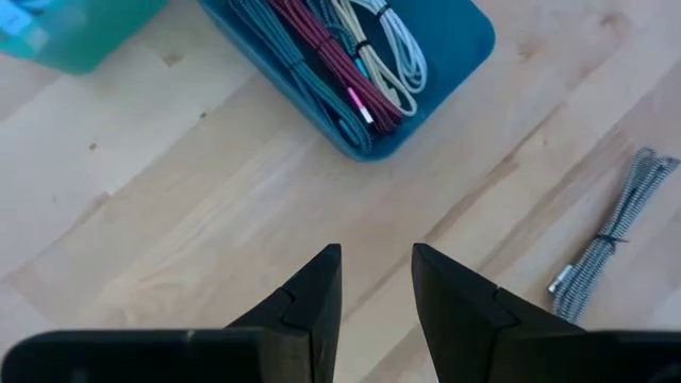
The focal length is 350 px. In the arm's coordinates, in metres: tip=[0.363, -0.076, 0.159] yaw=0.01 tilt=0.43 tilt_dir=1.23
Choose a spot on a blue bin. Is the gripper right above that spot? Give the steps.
Blue bin: pixel (448, 25)
Going straight down, the gripper lands at: (325, 229)
Gap right in the image ≈ 0.081 m
Gap up in the image ≈ 0.146 m
Image right, in the arm's axes = (cos(yaw), sin(yaw)) = (cos(0.01), sin(0.01)) = (1.000, 0.010)
Image up, in the arm's axes = (-sin(yaw), cos(yaw)) = (-0.010, 1.000)
Move = gap right * image right + gap up * image up = 0.081 * (1.000, 0.010) + 0.146 * (-0.010, 1.000) = (0.080, 0.147) m
New position = tip + move = (0.363, -0.076) + (0.080, 0.147) = (0.443, 0.071) m
Length of the move = sqrt(0.080^2 + 0.147^2) = 0.167 m
Lined up (within 0.02 m)? 0.167 >= 0.02, so no
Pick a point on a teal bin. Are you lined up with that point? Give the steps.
Teal bin: pixel (62, 33)
Going straight down, the gripper lands at: (325, 229)
Gap right in the image ≈ -0.173 m
Gap up in the image ≈ 0.128 m
Image right, in the arm's axes = (cos(yaw), sin(yaw)) = (cos(0.01), sin(0.01)) = (1.000, 0.010)
Image up, in the arm's axes = (-sin(yaw), cos(yaw)) = (-0.010, 1.000)
Move = gap right * image right + gap up * image up = -0.173 * (1.000, 0.010) + 0.128 * (-0.010, 1.000) = (-0.174, 0.126) m
New position = tip + move = (0.363, -0.076) + (-0.174, 0.126) = (0.189, 0.050) m
Length of the move = sqrt((-0.174)^2 + 0.126^2) = 0.215 m
Lined up (within 0.02 m)? 0.215 >= 0.02, so no
